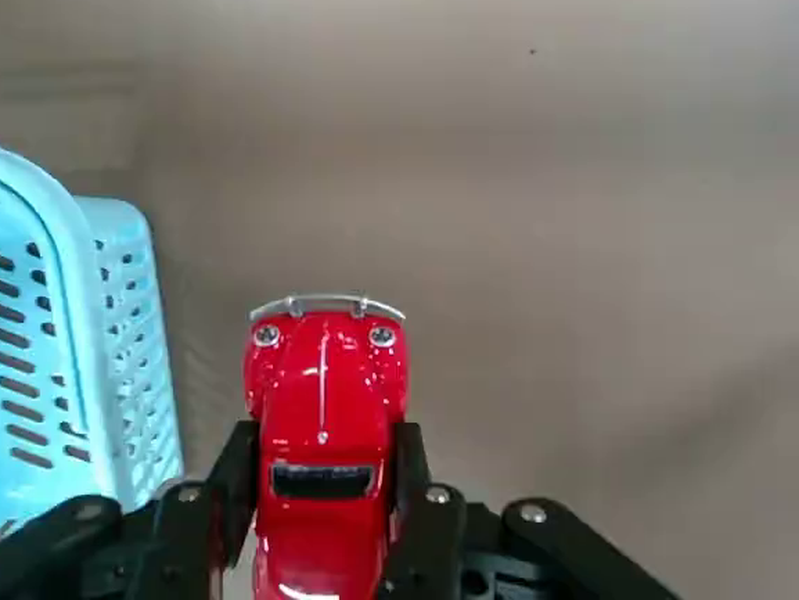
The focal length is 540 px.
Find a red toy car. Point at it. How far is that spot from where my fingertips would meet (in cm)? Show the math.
Where the fingertips would meet: pixel (329, 449), depth ≈ 15.6 cm
Red toy car: pixel (320, 413), depth ≈ 12.9 cm
Ahead = object depth - fingertip depth = 12.9 - 15.6 = -2.7 cm
Right of the fingertips ≈ -0.1 cm
Down from the fingertips ≈ -1.7 cm
Distance = sqrt(ahead^2 + right^2 + down^2) = sqrt((-2.7)^2 + (-0.1)^2 + (-1.7)^2) = 3.2 cm
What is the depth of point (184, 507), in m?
0.103
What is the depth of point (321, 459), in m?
0.125
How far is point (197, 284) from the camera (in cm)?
43.5
